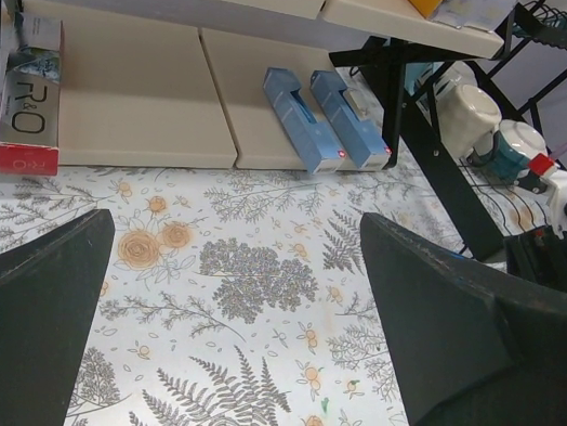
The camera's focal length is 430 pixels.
If every pixel's x were replaced by width minus x, which side would the cream board at x=141, y=105 land on, left or right?
=> Right
If you cut the picture in two and binned the half without the cream board at x=141, y=105, which half, left or right, did you bin?
=> Right
